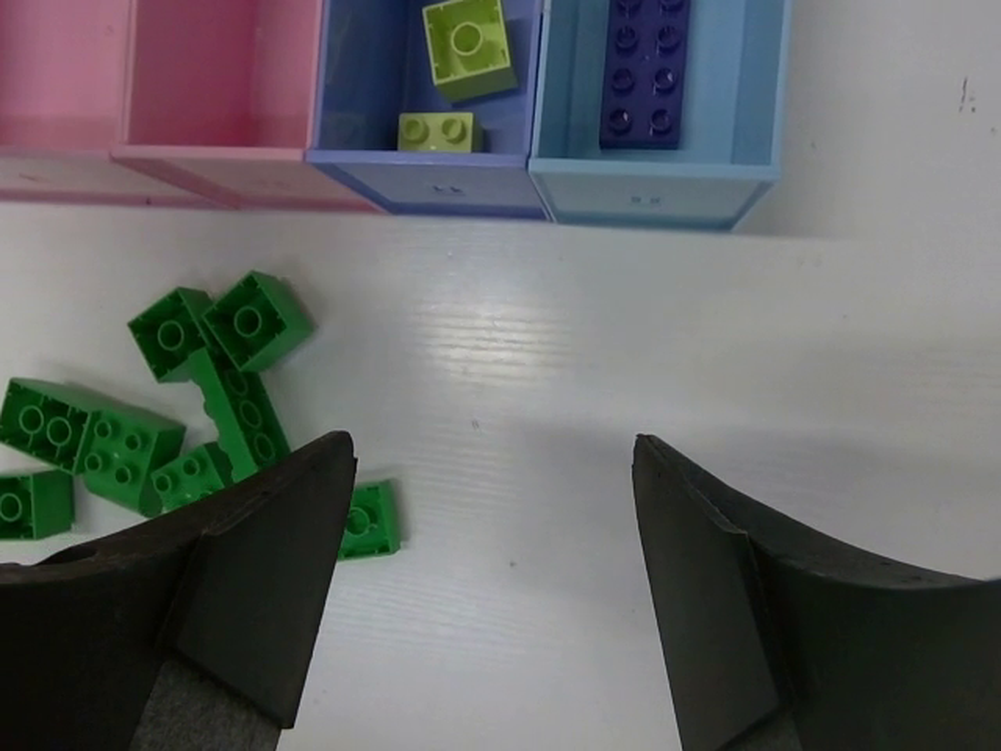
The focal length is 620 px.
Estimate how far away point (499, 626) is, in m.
0.266
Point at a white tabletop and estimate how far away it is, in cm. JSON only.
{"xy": [626, 360], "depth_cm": 25.5}
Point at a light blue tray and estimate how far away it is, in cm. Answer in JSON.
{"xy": [657, 191], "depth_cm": 20.1}
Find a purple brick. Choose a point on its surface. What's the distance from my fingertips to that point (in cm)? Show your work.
Where the fingertips would meet: pixel (490, 450), depth ≈ 14.9 cm
Purple brick: pixel (646, 71), depth ≈ 24.0 cm
Forward = object depth − fingertip depth = 24.0 − 14.9 = 9.1 cm
Right of the fingertips ≈ 5.8 cm
Down from the fingertips ≈ -13.7 cm
Total distance = √(forward² + right² + down²) = √(9.1² + 5.8² + (-13.7)²) = 17.4 cm
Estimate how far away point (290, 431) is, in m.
0.282
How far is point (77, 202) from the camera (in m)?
0.299
